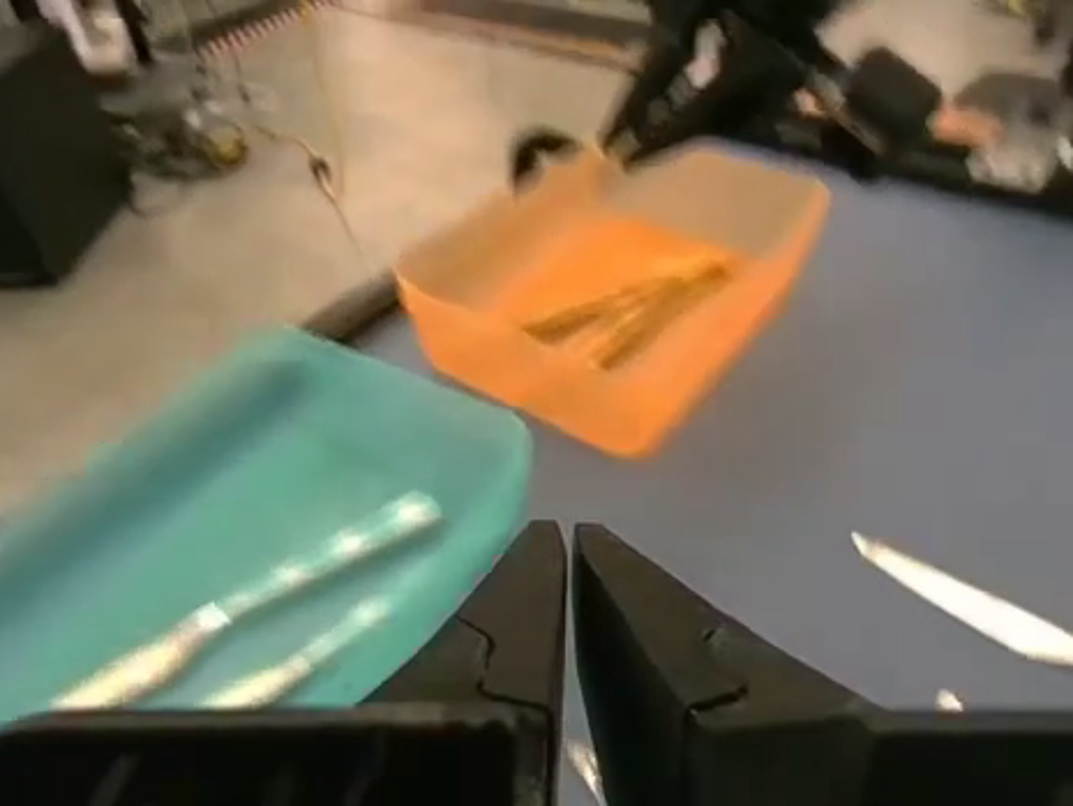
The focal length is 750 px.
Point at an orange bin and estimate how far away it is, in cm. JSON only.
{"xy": [561, 243], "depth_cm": 58.3}
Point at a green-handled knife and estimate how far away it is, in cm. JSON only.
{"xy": [1023, 631], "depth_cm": 33.4}
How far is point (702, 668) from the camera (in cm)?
6.4
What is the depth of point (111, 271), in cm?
224.9
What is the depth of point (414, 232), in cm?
231.5
